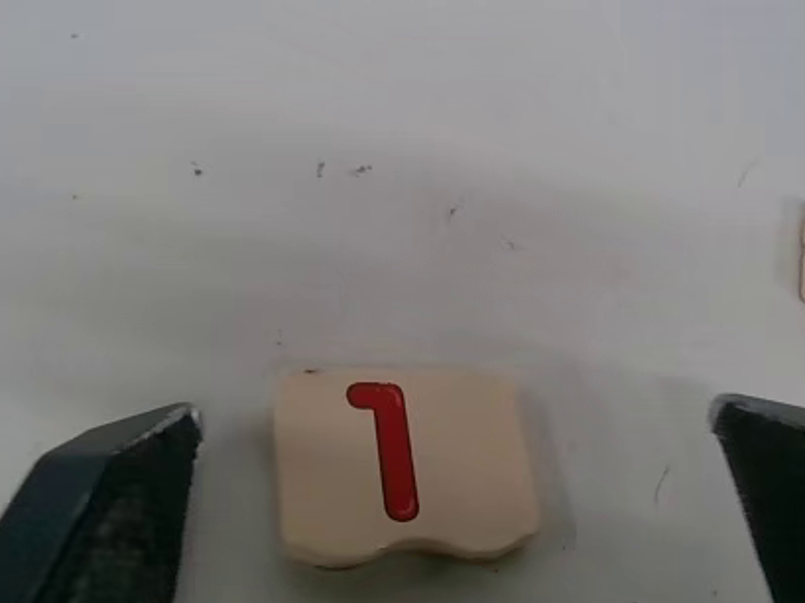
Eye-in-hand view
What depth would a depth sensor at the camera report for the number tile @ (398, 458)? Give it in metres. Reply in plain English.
The number tile @ (398, 458) sits 0.113 metres from the camera.
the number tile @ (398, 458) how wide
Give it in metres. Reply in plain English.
The width of the number tile @ (398, 458) is 0.037 metres.
